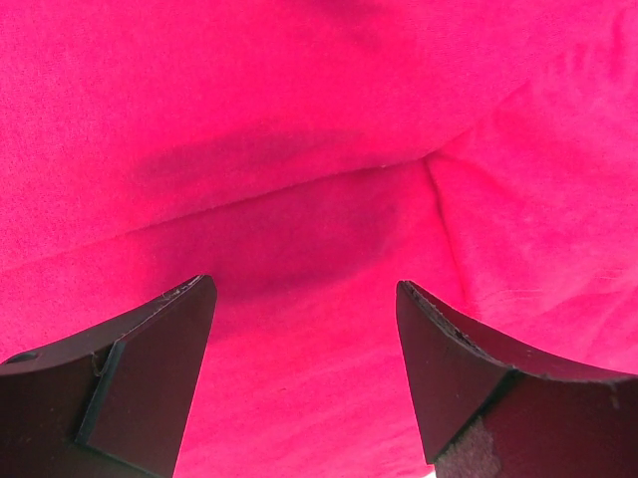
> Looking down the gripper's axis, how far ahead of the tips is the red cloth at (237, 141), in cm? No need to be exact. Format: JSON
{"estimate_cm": 3}
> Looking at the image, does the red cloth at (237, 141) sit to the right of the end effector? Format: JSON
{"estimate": false}
